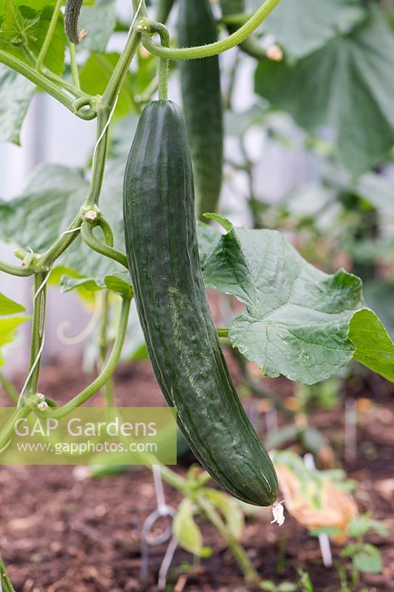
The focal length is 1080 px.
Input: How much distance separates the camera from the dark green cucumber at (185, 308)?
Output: 0.687 m.
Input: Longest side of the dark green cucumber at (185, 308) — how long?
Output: 0.250 m.
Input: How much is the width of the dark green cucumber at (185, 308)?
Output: 0.043 m.
